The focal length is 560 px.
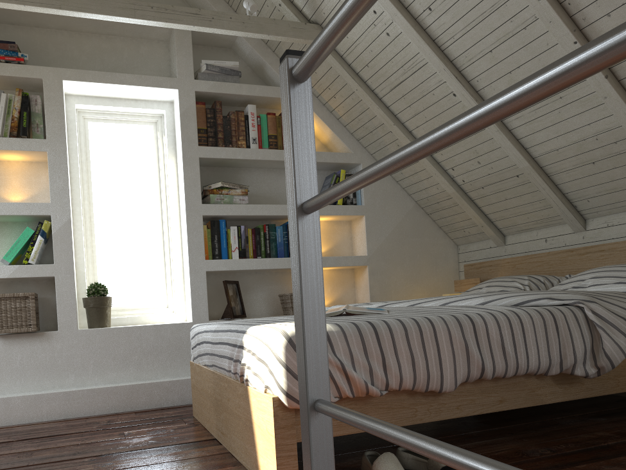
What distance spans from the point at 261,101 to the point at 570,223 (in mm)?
1927

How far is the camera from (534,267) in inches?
120

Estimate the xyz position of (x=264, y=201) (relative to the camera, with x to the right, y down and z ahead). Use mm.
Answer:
(-310, -208, 3641)

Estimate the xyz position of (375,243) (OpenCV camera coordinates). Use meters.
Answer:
(0.41, 0.06, 3.66)

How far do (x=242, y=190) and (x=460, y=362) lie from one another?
209 centimetres

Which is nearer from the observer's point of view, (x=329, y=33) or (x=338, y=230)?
(x=329, y=33)

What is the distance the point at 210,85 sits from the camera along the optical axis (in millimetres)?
3407

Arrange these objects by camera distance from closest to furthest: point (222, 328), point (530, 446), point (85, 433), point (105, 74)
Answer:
point (530, 446) < point (222, 328) < point (85, 433) < point (105, 74)

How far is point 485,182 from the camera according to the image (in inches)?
125

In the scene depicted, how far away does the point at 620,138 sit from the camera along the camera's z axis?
7.86 feet

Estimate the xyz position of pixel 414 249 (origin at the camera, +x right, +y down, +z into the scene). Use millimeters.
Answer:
(672, 100, 3757)

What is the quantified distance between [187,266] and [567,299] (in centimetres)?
211

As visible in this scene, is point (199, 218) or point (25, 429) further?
point (199, 218)

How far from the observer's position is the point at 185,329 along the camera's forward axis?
3151 millimetres

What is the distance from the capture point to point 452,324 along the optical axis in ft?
5.27

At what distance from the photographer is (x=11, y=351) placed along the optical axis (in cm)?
282

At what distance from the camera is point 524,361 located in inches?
65.9

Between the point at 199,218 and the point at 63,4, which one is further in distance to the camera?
the point at 199,218

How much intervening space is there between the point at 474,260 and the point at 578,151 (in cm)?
124

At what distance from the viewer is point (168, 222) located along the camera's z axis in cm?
348

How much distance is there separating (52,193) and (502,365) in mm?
2438

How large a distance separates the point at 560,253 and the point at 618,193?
415mm

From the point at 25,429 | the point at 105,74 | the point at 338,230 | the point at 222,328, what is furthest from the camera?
the point at 338,230
